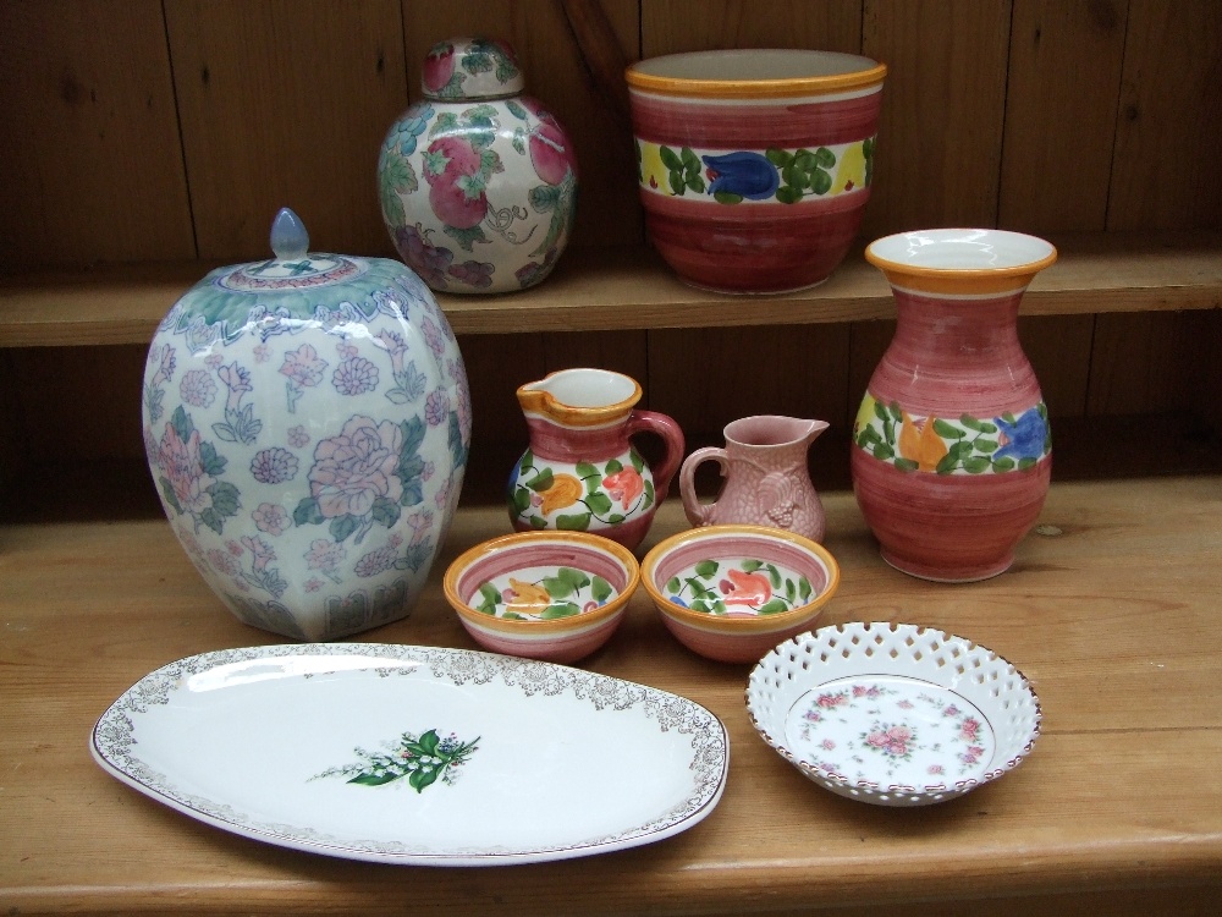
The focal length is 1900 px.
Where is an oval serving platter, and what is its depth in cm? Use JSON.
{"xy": [413, 751], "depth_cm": 108.9}
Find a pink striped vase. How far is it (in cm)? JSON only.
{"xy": [953, 407], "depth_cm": 118.5}
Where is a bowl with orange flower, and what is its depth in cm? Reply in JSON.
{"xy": [738, 588], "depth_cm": 123.1}
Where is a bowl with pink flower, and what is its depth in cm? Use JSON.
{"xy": [893, 712], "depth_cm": 112.1}
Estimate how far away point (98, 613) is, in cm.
123.3
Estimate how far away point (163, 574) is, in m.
1.285
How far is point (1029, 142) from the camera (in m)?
1.392
